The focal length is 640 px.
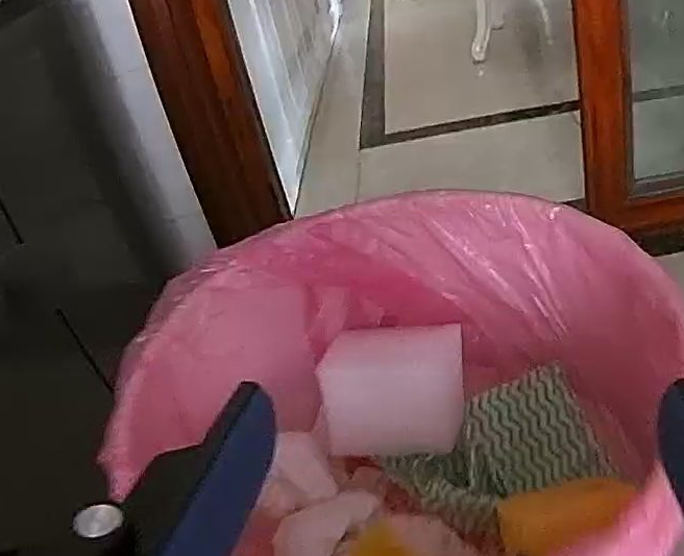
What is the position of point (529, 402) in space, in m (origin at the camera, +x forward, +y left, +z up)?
(0.334, -0.099, -0.068)

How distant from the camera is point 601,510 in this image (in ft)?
0.761

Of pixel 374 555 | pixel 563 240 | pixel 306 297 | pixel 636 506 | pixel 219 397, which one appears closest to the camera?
pixel 636 506

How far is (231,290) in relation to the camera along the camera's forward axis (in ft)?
1.058

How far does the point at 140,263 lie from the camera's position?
1094 millimetres

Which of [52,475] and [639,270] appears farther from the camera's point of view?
[52,475]

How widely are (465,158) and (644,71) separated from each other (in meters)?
0.689

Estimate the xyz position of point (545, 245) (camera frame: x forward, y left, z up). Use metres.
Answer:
(0.302, -0.099, 0.015)

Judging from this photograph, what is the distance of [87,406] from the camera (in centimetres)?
83.7

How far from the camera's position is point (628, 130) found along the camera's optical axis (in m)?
1.167

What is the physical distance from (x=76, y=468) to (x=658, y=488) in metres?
0.778

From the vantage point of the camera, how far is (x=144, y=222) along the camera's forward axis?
117.7 centimetres

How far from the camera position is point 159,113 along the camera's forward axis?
1069 mm

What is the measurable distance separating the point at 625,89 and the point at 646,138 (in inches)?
6.16

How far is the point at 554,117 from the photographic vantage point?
183.2 cm

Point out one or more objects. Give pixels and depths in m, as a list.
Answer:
- green zigzag cloth [531, 440]: 0.314 m
- white foam block [392, 388]: 0.318 m
- yellow sponge [562, 508]: 0.241 m

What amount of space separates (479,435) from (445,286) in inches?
3.26

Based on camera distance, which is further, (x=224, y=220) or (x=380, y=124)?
(x=380, y=124)
